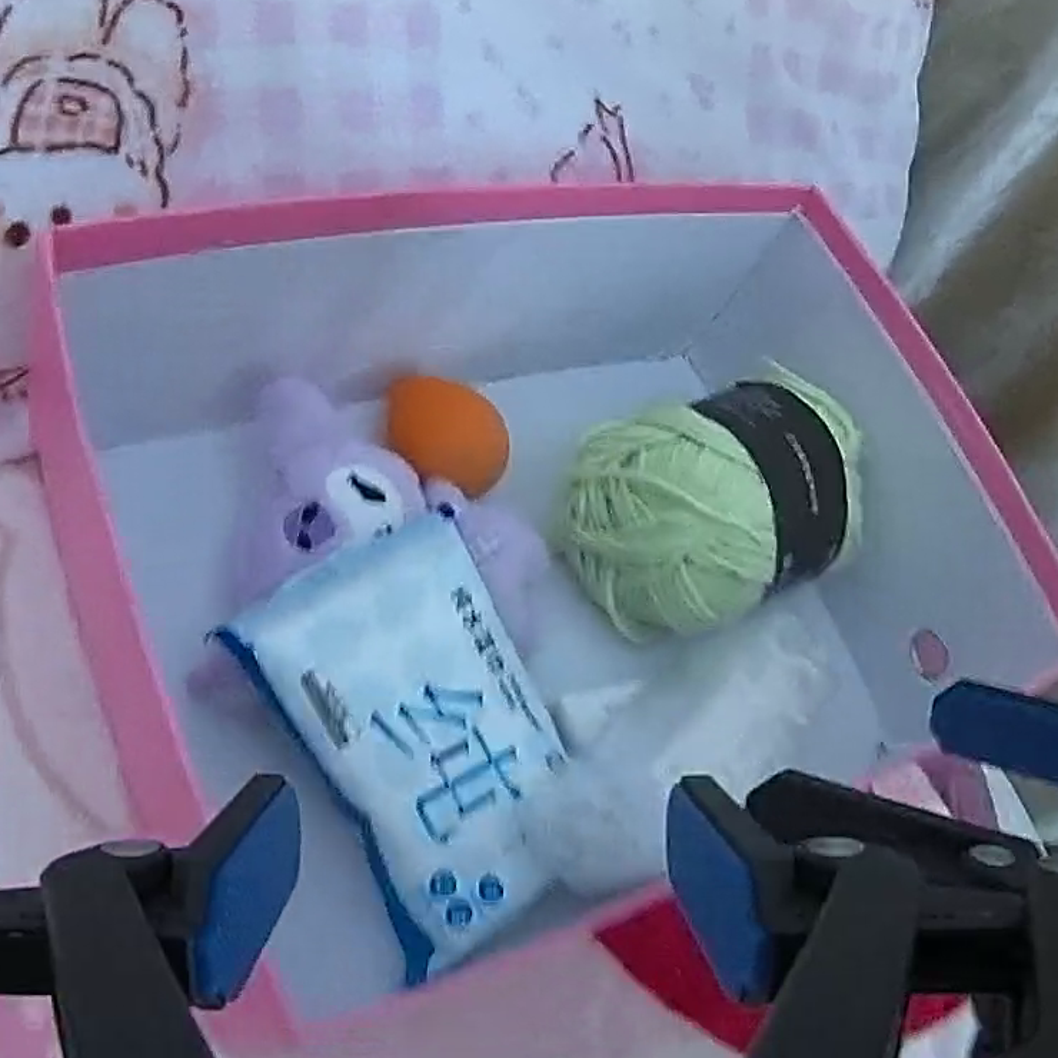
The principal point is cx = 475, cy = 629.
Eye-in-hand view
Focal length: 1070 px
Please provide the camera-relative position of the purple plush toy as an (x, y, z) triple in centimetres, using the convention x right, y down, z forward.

(-4.5, -1.5, 31.9)

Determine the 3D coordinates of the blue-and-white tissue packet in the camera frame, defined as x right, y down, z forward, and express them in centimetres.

(-1.4, 6.0, 28.9)

